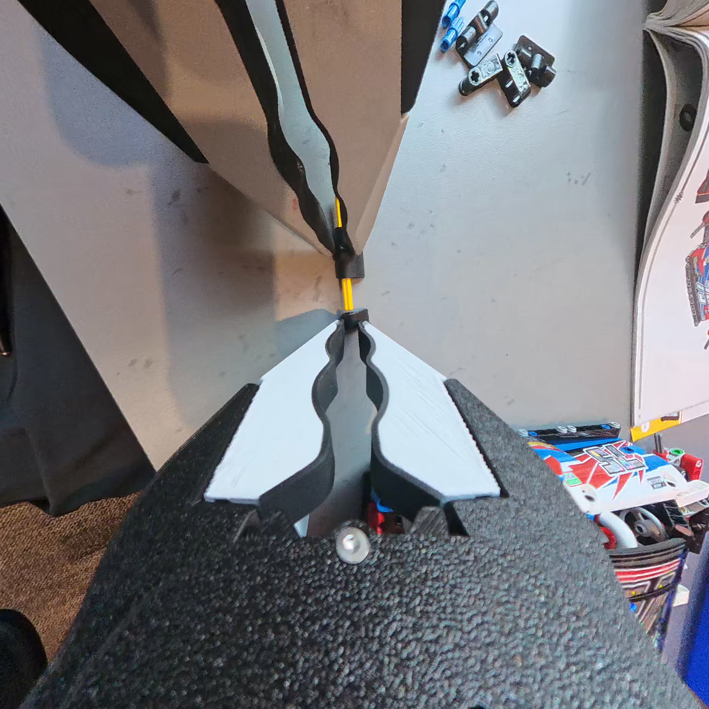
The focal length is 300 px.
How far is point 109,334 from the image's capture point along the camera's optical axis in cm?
13.1

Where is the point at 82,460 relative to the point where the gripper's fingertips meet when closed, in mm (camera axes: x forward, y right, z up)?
(60, -194, -90)

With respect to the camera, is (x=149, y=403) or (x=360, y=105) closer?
(x=360, y=105)

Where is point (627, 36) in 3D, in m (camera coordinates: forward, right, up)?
(0.172, 0.158, 0.184)

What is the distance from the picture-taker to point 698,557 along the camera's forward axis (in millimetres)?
278

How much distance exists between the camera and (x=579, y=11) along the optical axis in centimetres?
16.2

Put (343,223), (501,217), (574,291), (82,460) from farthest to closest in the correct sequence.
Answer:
(82,460) → (574,291) → (501,217) → (343,223)

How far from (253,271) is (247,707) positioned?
0.454ft

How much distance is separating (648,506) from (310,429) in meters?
0.226

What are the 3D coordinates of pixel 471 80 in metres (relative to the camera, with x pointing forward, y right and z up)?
(0.146, 0.057, 0.134)

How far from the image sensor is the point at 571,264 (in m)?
0.189

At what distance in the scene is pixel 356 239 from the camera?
0.410ft

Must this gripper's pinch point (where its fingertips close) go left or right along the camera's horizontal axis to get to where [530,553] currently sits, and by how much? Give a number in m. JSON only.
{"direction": "right", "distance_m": 0.032}

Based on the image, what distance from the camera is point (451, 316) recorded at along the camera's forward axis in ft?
0.568

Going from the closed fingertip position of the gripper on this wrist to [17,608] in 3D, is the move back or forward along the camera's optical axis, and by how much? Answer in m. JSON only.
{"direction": "forward", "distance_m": 0.589}

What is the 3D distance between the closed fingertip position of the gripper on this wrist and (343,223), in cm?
5.1

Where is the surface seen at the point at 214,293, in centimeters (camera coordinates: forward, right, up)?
(13.9, -6.5, 2.9)

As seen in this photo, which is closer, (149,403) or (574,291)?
(149,403)

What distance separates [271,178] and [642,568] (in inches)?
8.95

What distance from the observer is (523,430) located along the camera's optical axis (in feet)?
0.630

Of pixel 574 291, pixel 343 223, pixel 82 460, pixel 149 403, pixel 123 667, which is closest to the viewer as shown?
pixel 123 667

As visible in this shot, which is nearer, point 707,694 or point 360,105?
point 360,105

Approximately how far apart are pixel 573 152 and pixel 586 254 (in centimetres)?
6.0

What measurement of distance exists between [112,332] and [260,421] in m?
0.099

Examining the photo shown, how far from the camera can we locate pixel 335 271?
151 mm

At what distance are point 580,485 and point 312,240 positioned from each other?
188 millimetres

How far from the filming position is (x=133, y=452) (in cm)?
22.9
